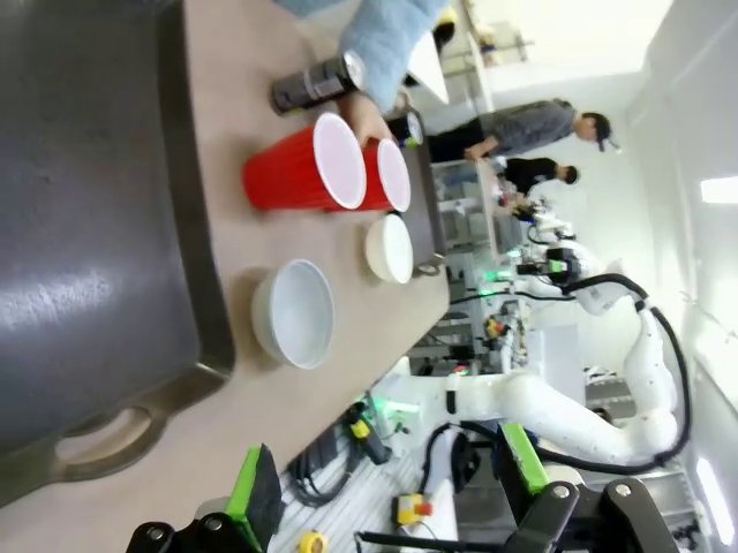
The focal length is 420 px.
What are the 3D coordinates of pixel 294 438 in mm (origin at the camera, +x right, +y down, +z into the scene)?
(-80, 187, 485)

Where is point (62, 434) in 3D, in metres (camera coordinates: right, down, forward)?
(-0.210, 0.106, 0.230)

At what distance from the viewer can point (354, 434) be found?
904 millimetres

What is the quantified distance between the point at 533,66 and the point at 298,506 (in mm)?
4014

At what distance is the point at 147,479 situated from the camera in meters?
0.297

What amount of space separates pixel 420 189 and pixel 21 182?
0.844m

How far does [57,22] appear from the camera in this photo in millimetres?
218

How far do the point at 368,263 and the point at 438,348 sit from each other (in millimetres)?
2938

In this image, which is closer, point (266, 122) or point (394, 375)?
point (266, 122)

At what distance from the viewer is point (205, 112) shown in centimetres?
38.7

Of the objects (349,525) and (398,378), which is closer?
(349,525)

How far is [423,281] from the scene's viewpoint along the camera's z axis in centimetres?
100.6

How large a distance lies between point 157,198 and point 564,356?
2.738m

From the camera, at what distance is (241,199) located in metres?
0.435

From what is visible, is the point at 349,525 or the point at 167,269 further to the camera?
the point at 349,525

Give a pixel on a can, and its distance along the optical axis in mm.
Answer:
[313,84], 447 mm

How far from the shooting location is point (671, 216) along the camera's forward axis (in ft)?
10.511

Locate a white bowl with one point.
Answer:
(294, 315)

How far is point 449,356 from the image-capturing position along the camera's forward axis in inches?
137.70
